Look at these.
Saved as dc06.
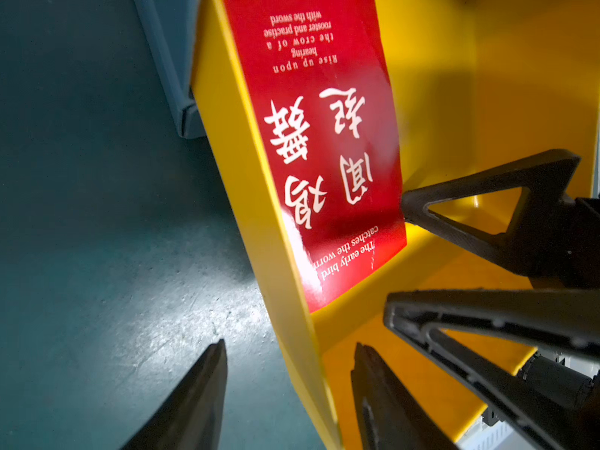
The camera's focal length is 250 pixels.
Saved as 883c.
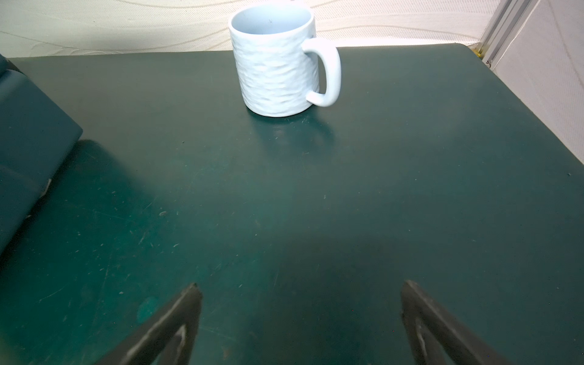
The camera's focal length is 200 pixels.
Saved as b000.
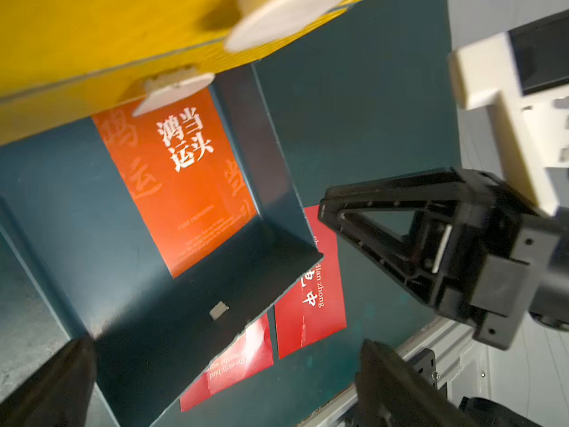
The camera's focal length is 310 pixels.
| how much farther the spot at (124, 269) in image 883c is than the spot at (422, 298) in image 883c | 0.08 meters. |
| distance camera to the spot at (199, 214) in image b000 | 0.26 meters. |
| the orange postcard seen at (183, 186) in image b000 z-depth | 0.25 meters. |
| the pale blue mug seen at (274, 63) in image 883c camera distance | 0.22 meters. |
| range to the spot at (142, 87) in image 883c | 0.32 meters. |
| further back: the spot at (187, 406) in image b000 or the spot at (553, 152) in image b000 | The spot at (187, 406) in image b000. |
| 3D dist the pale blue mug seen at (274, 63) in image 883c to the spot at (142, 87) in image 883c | 0.25 meters. |
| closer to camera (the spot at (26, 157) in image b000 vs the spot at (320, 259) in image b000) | The spot at (26, 157) in image b000. |
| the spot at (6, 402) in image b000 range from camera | 0.06 meters. |
